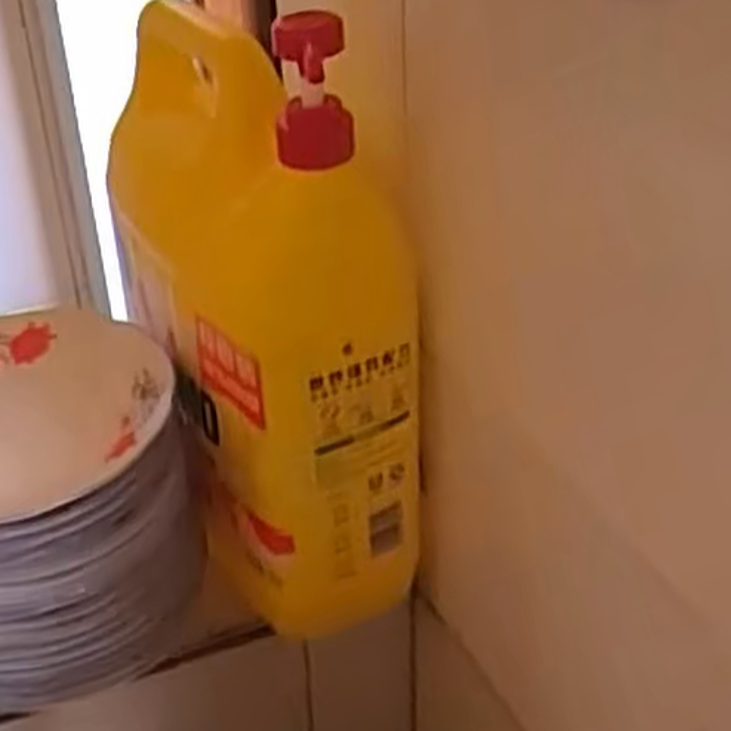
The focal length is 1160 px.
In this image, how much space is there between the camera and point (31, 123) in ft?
4.266

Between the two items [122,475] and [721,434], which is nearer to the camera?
[122,475]

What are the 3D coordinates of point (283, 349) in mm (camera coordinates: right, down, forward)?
(-46, -9, 653)

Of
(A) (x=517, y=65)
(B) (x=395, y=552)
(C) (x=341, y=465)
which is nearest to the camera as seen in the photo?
(A) (x=517, y=65)

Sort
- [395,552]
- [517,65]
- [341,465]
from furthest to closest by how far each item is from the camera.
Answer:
[395,552] > [341,465] > [517,65]

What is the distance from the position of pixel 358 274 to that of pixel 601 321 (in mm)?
123

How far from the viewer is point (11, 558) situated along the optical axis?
50.6cm

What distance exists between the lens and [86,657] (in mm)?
550

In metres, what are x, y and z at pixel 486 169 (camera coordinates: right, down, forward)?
(0.055, -0.091, 0.545)

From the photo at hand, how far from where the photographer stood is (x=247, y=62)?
1.723 feet

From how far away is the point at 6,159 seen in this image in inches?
52.94

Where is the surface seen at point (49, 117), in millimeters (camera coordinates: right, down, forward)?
(-364, -287, 1303)

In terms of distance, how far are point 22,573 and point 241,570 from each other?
14.7cm

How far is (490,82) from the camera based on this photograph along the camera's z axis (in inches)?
20.27

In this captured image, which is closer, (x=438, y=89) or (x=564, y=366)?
(x=438, y=89)

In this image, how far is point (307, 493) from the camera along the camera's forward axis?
1.880 feet

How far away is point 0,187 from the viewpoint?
1366mm

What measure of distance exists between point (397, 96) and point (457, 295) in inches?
4.54

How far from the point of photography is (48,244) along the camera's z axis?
56.87 inches

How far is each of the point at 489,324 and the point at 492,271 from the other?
0.029m

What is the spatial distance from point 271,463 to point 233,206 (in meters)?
0.132

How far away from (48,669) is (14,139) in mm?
909
